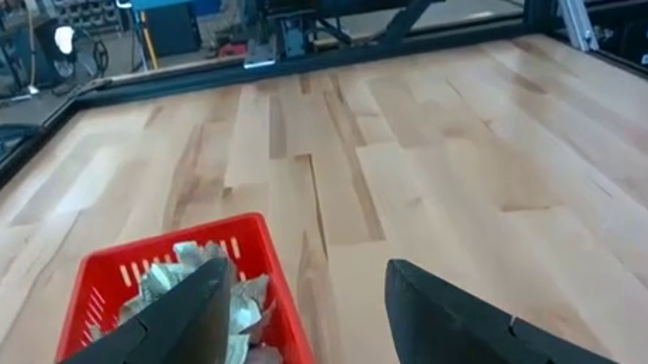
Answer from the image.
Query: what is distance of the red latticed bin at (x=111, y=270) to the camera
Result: 25.4 cm.
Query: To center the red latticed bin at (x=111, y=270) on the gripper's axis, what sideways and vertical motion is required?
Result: 9.7 cm to the left, 6.8 cm down.
